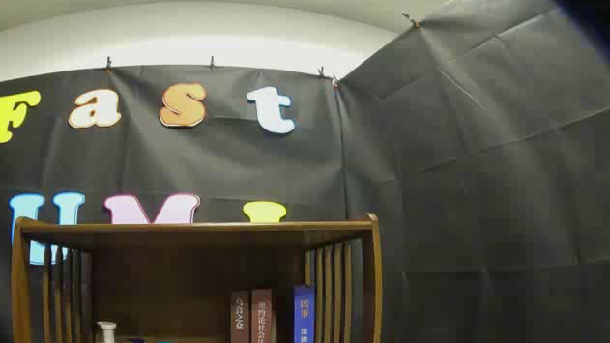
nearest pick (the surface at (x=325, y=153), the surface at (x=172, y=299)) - The surface at (x=172, y=299).
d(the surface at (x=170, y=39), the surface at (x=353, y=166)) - 130.8 cm.
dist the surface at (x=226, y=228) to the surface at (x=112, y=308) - 46.6 cm.
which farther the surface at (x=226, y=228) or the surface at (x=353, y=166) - The surface at (x=353, y=166).
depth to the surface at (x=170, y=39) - 161.6 cm.
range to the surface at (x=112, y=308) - 57.0 cm.
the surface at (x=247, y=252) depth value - 73.3 cm.
